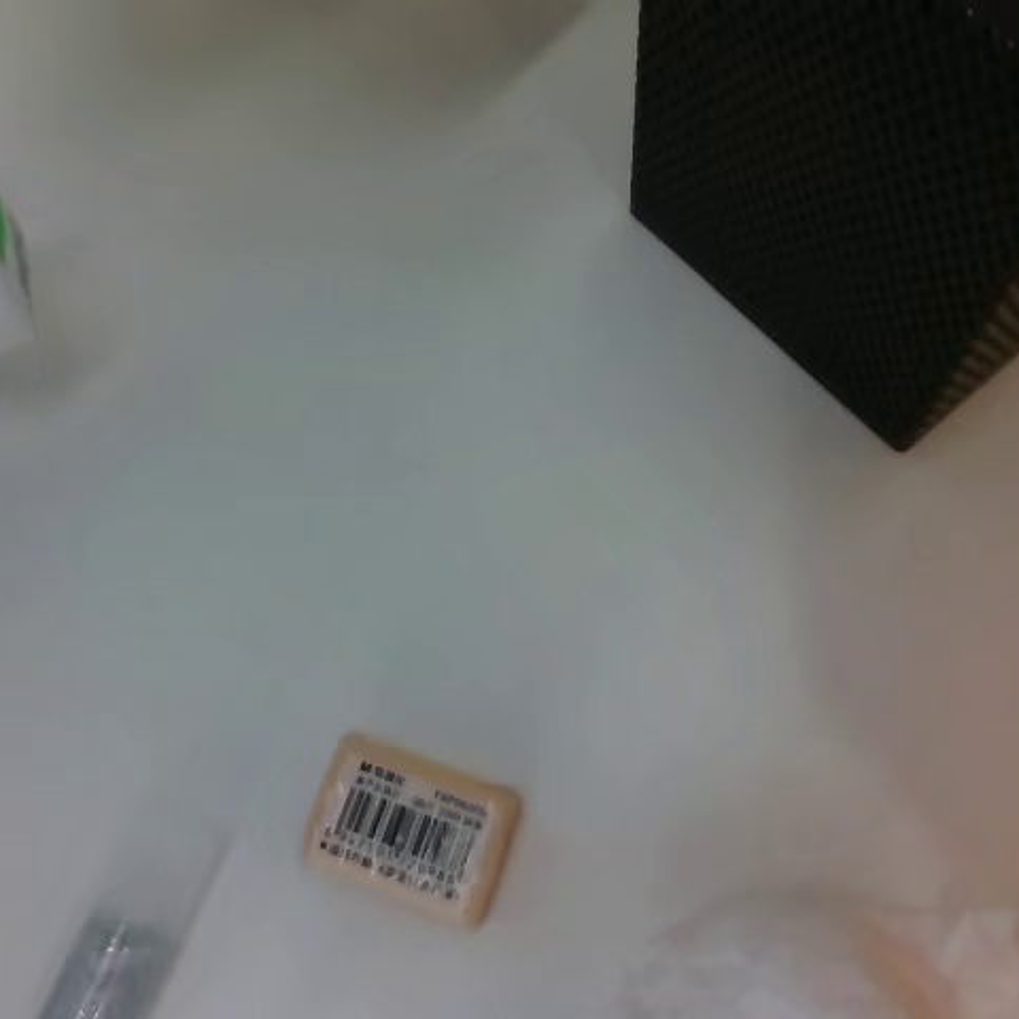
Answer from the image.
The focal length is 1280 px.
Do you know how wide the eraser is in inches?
Around 0.8 inches

